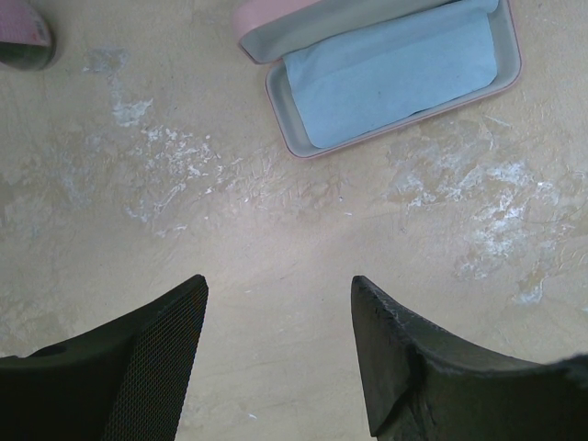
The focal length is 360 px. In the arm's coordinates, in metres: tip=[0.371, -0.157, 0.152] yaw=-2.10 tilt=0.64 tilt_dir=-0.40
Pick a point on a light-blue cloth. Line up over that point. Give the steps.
Light-blue cloth: at (362, 80)
Going straight down, the gripper lands at: (302, 222)
Error right in the image ≈ 0.041 m
Error up in the image ≈ 0.103 m
Image right, in the arm's axes = (cos(yaw), sin(yaw)) = (cos(-2.10), sin(-2.10)) = (-0.505, -0.863)
Image up, in the arm's axes = (-sin(yaw), cos(yaw)) = (0.863, -0.505)
Move = error right * image right + error up * image up = 0.041 * (-0.505, -0.863) + 0.103 * (0.863, -0.505) = (0.068, -0.087) m
New position = tip + move = (0.371, -0.157) + (0.068, -0.087) = (0.439, -0.244) m
Length of the move = sqrt(0.068^2 + (-0.087)^2) = 0.110 m
Already lined up (within 0.02 m)? 0.110 >= 0.02, so no
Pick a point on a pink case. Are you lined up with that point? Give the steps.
Pink case: at (272, 28)
Going straight down, the gripper lands at: (302, 222)
Error right in the image ≈ -0.011 m
Error up in the image ≈ 0.116 m
Image right, in the arm's axes = (cos(yaw), sin(yaw)) = (cos(-2.10), sin(-2.10)) = (-0.505, -0.863)
Image up, in the arm's axes = (-sin(yaw), cos(yaw)) = (0.863, -0.505)
Move = error right * image right + error up * image up = -0.011 * (-0.505, -0.863) + 0.116 * (0.863, -0.505) = (0.106, -0.049) m
New position = tip + move = (0.371, -0.157) + (0.106, -0.049) = (0.477, -0.206) m
Length of the move = sqrt(0.106^2 + (-0.049)^2) = 0.117 m
Lined up (within 0.02 m)? 0.117 >= 0.02, so no
